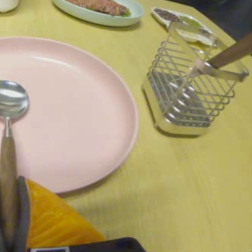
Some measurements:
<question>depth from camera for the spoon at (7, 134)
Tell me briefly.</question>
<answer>The camera sees the spoon at (7, 134) at a depth of 6.9 inches.</answer>
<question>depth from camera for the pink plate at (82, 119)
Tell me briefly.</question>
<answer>The camera sees the pink plate at (82, 119) at a depth of 9.1 inches.</answer>
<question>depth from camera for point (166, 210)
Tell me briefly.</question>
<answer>The camera sees point (166, 210) at a depth of 8.3 inches.</answer>
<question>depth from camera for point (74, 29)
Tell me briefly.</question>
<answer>The camera sees point (74, 29) at a depth of 14.7 inches.</answer>
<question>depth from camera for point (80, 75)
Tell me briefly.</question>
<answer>The camera sees point (80, 75) at a depth of 10.6 inches.</answer>
